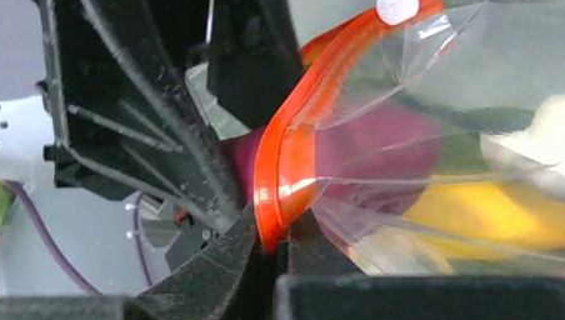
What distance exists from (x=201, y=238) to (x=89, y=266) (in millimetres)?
227

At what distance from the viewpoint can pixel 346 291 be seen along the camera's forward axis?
3.4cm

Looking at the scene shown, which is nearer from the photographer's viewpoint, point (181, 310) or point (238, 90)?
point (181, 310)

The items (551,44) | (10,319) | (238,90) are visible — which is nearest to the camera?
(10,319)

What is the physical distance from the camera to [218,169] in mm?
179

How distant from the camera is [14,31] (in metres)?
0.69

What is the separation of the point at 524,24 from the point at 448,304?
345 mm

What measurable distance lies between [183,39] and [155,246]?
0.41 m

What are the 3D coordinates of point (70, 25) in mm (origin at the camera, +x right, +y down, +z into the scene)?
(-67, -43, 172)

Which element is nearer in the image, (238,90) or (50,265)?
(238,90)

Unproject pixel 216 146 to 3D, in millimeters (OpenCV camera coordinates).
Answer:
(-22, -5, 181)

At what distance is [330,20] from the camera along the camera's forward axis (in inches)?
15.23

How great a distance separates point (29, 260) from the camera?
82.0 centimetres

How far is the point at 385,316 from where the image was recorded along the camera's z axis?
0.107ft

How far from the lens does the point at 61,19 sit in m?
0.17

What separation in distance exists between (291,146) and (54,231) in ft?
2.38

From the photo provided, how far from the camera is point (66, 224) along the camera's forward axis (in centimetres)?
74.7

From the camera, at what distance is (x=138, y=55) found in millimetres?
165

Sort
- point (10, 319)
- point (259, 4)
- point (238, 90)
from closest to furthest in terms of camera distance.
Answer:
point (10, 319)
point (259, 4)
point (238, 90)

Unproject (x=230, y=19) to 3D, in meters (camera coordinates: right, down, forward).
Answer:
(-0.021, -0.057, 0.219)

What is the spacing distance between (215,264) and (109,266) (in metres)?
0.60

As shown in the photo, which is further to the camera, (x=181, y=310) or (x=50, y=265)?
(x=50, y=265)

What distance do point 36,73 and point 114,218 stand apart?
252 millimetres
